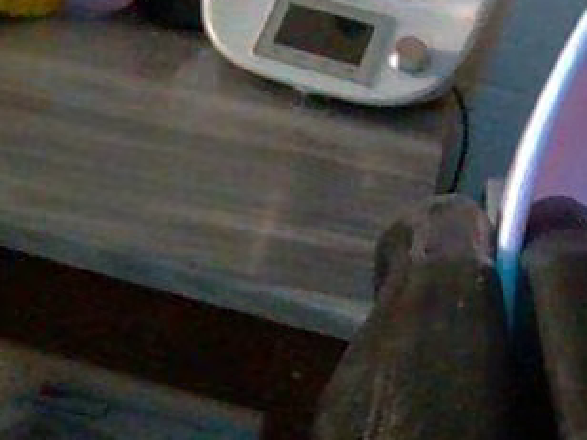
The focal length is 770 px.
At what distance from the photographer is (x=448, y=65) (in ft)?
2.400

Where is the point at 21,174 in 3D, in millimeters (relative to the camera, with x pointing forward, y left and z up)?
(464, 152, 27)

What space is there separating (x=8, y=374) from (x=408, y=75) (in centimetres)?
63.8

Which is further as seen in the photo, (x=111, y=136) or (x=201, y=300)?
(x=111, y=136)

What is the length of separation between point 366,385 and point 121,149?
1.590 ft

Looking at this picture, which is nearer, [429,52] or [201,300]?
[201,300]

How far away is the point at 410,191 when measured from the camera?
56.9cm

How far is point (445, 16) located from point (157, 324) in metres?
0.479

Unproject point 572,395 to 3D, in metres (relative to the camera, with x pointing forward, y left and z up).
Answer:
(0.061, -0.023, -0.014)

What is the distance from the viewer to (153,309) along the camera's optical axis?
0.412 m

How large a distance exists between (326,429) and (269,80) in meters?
0.757

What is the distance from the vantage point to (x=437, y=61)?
73.4 centimetres

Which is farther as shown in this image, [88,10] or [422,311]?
[88,10]

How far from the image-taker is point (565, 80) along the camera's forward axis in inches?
3.24

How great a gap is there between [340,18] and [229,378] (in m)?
0.451

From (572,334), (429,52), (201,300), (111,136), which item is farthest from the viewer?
(429,52)

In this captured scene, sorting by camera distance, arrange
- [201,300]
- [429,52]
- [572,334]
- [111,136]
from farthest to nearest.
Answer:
[429,52] → [111,136] → [201,300] → [572,334]

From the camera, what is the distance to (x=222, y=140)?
0.591 metres

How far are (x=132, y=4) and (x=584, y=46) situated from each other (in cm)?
94.1

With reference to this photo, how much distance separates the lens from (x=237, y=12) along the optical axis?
0.778 meters

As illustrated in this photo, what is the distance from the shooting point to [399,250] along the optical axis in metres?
0.080

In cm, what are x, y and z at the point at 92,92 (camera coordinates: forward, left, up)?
(64.0, 15.8, 10.4)

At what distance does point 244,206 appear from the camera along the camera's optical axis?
1.573ft
